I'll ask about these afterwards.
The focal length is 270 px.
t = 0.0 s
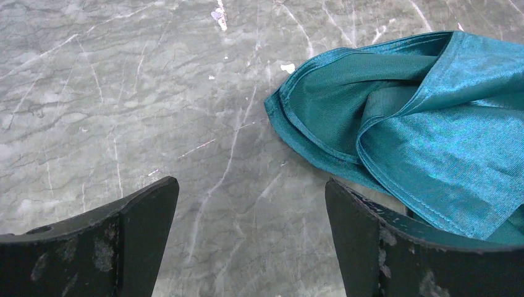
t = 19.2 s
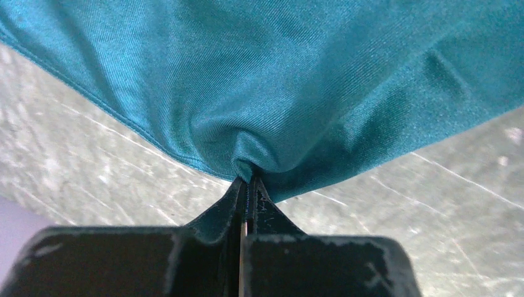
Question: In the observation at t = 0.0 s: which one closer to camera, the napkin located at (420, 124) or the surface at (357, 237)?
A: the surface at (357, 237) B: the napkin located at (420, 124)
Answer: A

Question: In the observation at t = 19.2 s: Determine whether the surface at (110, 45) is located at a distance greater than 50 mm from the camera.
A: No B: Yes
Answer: B

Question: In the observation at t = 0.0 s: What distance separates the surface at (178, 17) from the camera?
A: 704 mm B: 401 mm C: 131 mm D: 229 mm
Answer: D

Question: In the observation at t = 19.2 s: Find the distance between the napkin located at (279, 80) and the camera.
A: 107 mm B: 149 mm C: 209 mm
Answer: A

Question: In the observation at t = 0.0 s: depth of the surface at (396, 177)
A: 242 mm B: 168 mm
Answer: B

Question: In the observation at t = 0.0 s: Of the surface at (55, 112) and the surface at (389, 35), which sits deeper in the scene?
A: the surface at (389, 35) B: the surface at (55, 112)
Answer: A

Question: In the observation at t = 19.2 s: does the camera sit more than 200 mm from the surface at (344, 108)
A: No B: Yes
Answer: A

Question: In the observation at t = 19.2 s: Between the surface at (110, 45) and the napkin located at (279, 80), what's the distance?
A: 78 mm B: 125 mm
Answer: A

